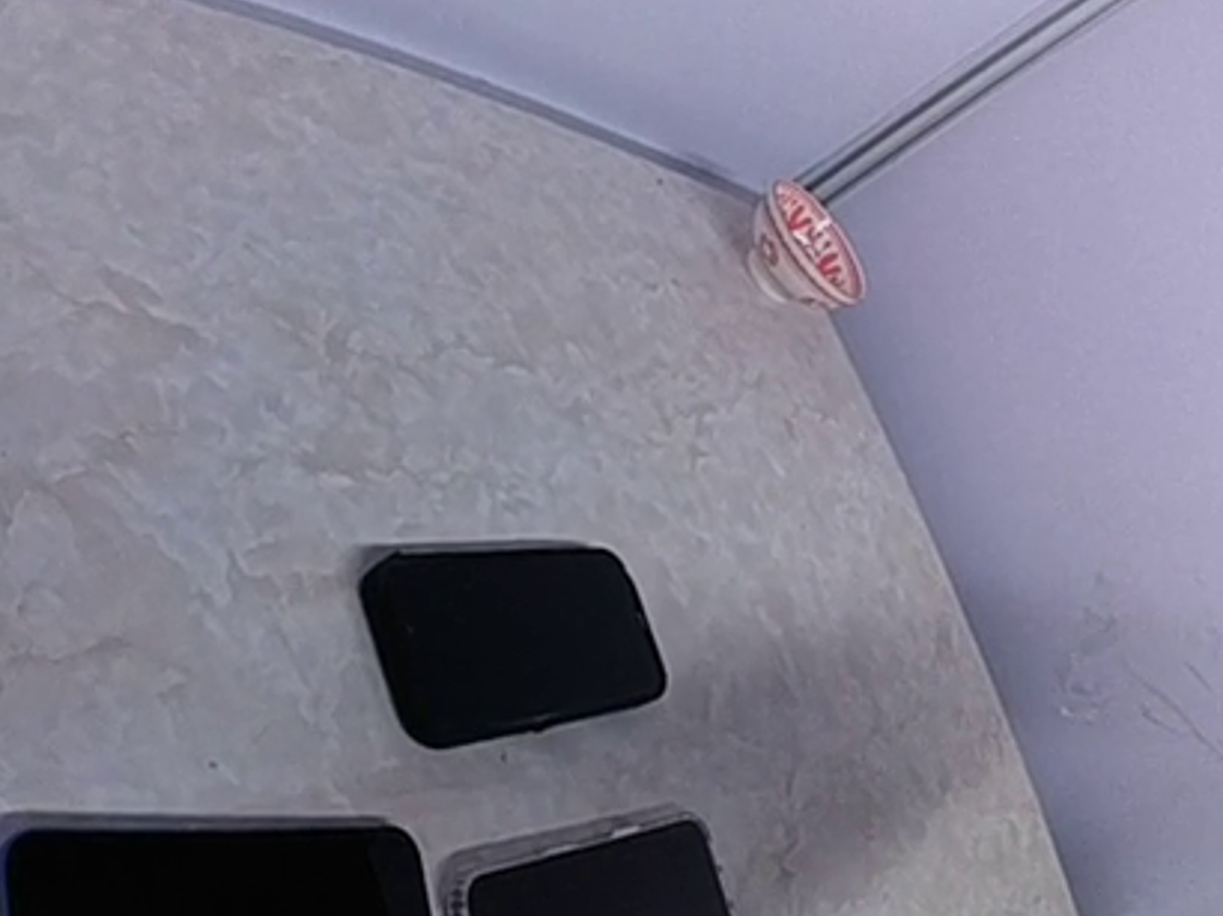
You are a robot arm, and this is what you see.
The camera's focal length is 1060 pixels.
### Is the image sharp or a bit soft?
It is a bit soft, with fine details slightly blurred.

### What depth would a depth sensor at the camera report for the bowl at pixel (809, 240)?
81.0 centimetres

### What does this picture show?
A mottled grey surface holds three dark, phone-like devices, with a small red and white bowl in the corner by pale bluish-purple walls.

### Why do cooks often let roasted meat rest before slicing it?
Resting helps the meat keep more of its juices when it is cut.

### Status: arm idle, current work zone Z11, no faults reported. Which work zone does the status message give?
Zone Z11

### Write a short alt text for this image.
Dark-screened devices and a patterned bowl on a grey tabletop.

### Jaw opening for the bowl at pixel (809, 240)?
10.2 centimetres

